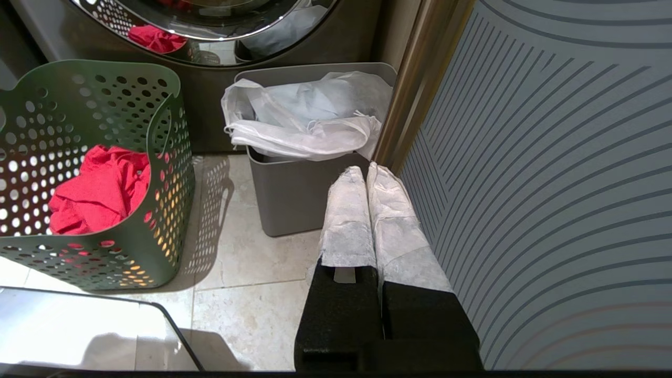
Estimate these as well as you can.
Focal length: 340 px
Hey, which is nearer the camera, point (258, 249) or point (247, 143)?
(A) point (258, 249) (B) point (247, 143)
(B)
What's the depth of the grey bin at (294, 199) in this frame?
(A) 0.694 meters (B) 1.278 meters
(A)
Checking: how far is point (568, 175) from the grey bin at (294, 199)?
(A) 0.885 meters (B) 0.521 meters (C) 0.306 meters
(B)
I want to know how far point (255, 310) is from the camera.
(A) 0.372 meters (B) 1.362 meters (C) 0.712 meters
(C)
Camera-to-point (568, 175) range?
(A) 0.239 meters (B) 0.358 meters (C) 0.160 meters
(A)
If I drew a straight line from point (255, 310) to point (247, 143), how long would it be?
(A) 1.120 meters (B) 0.361 meters (C) 0.205 meters (D) 0.636 meters
(B)
Is point (30, 354) less than 0.25 meters out from the lens?
(A) Yes (B) No
(B)
